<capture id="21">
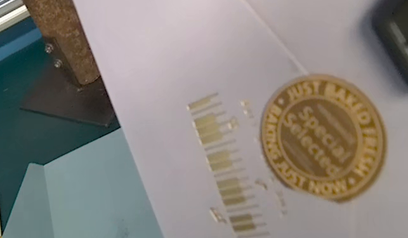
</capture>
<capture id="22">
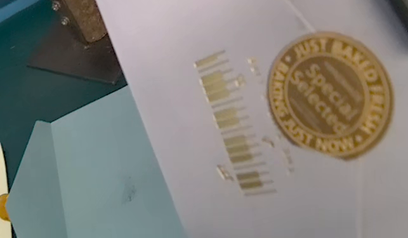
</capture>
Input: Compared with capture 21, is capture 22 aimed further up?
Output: no
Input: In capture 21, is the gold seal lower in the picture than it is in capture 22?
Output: yes
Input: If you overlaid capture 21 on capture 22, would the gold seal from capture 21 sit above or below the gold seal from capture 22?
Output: below
